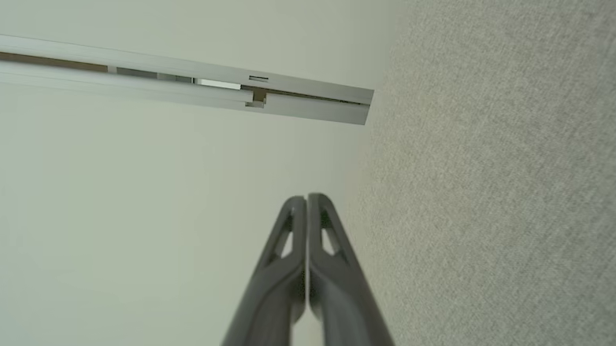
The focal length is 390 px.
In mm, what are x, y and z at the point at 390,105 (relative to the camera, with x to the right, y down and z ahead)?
(77, -63, 370)

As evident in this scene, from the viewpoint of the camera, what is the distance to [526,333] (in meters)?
0.179

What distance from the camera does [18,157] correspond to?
2.492 ft

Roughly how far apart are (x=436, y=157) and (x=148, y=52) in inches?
23.14

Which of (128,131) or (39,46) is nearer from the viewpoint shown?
(39,46)

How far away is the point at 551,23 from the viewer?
184mm

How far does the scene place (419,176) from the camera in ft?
0.937

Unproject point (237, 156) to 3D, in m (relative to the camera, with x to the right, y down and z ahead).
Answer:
(-0.146, -0.033, 0.806)

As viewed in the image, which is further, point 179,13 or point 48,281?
point 48,281

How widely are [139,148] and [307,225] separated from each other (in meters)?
0.763

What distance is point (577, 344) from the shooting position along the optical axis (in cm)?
15.5

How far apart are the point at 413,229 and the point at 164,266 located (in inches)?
32.04

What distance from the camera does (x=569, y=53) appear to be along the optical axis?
0.567 ft

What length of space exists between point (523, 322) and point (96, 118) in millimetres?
767

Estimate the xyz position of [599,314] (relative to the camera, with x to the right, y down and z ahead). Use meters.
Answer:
(0.110, 0.054, 0.149)

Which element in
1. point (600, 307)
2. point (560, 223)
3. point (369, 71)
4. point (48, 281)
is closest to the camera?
point (600, 307)

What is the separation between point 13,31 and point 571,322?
0.833 metres

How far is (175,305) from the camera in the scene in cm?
102.7

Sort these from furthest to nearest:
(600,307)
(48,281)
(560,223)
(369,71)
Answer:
(48,281)
(369,71)
(560,223)
(600,307)

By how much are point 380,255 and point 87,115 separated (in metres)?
0.646

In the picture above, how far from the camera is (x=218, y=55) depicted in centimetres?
69.4

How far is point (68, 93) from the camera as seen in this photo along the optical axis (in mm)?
703

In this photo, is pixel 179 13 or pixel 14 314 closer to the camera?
pixel 179 13
